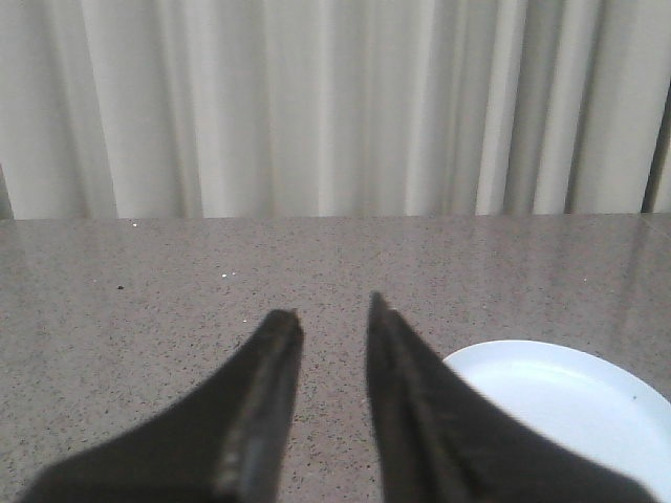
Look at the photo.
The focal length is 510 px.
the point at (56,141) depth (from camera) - 75.6 cm.
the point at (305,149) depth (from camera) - 74.7 cm.
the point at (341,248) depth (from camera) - 67.4 cm.
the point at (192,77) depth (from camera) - 70.4 cm.
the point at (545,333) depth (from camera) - 49.5 cm.
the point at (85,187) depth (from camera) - 79.7 cm.
